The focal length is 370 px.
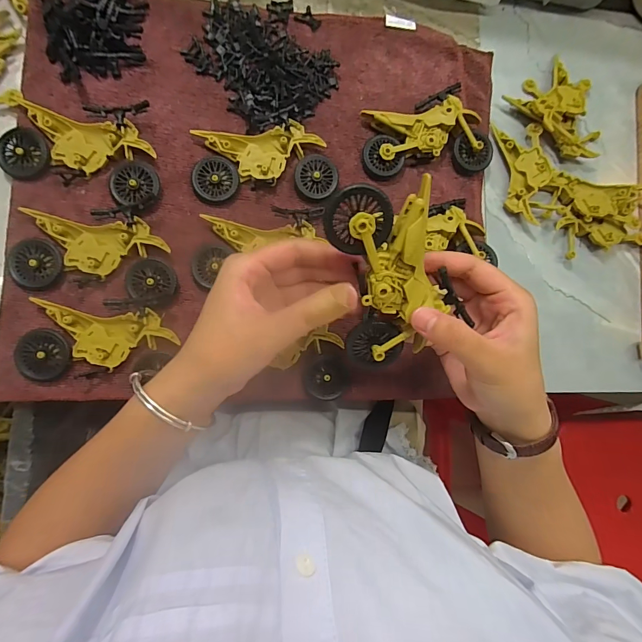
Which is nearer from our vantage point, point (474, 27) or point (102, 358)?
point (102, 358)

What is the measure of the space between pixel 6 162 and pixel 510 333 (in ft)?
1.25

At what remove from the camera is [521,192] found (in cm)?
34.9

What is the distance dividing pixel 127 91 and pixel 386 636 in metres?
0.41

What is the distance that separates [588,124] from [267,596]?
0.48 m

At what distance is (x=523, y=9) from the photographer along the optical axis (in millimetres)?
372

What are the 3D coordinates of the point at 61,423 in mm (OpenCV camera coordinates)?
(-271, 107, 389)

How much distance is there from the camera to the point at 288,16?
0.33 meters

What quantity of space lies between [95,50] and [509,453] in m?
0.43

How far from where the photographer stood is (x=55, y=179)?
0.29 metres

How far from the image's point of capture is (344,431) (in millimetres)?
370

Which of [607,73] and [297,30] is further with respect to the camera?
[607,73]

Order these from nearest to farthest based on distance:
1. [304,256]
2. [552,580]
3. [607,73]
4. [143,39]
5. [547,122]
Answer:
[304,256] < [552,580] < [143,39] < [547,122] < [607,73]

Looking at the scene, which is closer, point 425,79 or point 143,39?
point 143,39

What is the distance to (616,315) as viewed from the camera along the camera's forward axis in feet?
1.19

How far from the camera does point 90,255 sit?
0.931ft

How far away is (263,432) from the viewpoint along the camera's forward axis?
0.37 meters

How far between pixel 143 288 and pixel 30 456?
229 mm

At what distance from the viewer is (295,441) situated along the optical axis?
1.187 ft

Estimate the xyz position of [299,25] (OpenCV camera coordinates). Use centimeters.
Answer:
(-1.9, -26.1, 32.8)

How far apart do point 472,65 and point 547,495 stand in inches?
15.16

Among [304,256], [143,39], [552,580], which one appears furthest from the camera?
[143,39]

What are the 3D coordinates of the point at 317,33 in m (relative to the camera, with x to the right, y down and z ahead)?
(-0.003, -0.254, 0.330)
